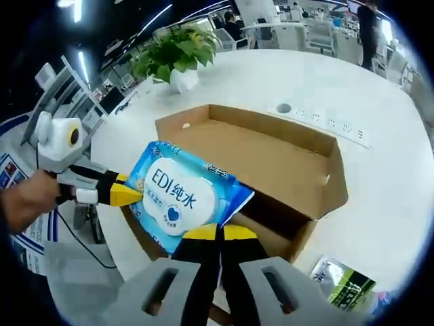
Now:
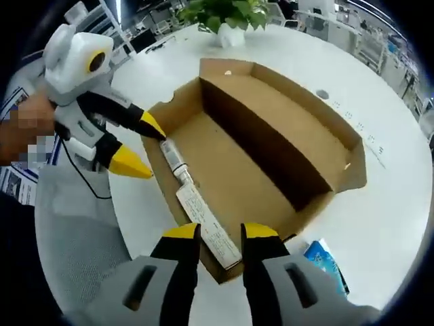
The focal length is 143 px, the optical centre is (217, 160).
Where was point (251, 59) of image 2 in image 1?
[207, 101]
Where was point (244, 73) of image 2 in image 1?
[202, 119]
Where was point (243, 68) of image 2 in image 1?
[200, 114]
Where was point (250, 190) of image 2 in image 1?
hidden
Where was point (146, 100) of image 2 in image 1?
[124, 166]
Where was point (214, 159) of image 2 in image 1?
hidden
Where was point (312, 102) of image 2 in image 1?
[274, 125]
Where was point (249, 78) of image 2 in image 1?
[208, 123]
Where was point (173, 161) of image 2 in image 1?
hidden
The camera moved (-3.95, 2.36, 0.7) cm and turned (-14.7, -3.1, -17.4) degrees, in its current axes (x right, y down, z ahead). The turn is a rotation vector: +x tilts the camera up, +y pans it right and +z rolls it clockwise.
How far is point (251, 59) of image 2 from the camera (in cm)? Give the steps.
In image 1: (207, 101)
Lens distortion: too large to triangulate
Estimated depth ~ 39.5 cm
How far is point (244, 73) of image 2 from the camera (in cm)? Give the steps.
In image 1: (202, 119)
Lens distortion: too large to triangulate
Estimated depth ~ 30.2 cm
